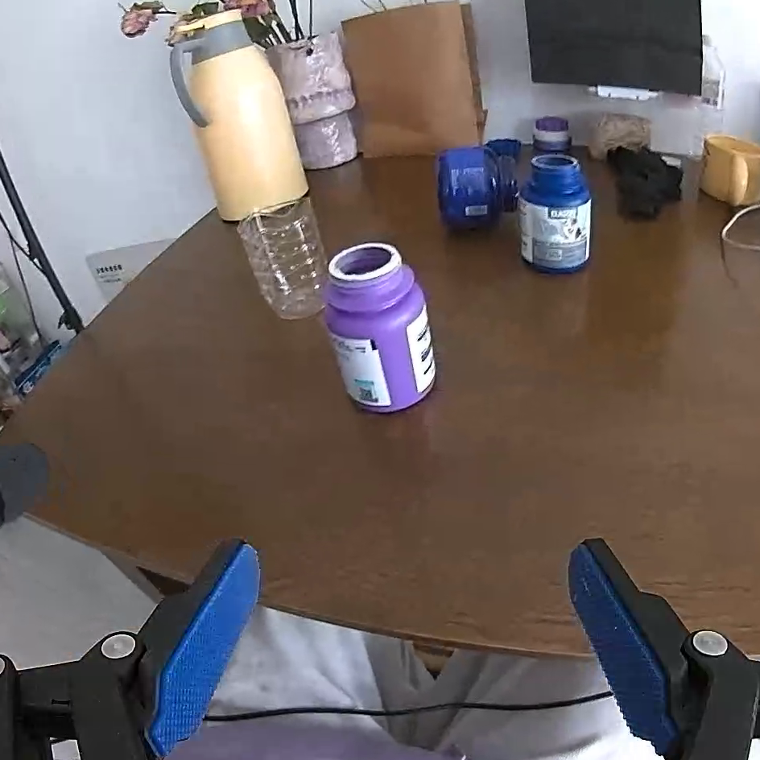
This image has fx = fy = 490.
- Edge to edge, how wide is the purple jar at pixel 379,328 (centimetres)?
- 5.7 centimetres
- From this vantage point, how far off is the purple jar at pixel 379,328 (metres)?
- 0.271 metres
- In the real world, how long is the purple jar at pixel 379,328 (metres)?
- 0.105 metres
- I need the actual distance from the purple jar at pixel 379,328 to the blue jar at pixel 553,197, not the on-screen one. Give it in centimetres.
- 20.9 centimetres
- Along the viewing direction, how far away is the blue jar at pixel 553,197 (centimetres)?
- 36.9 centimetres
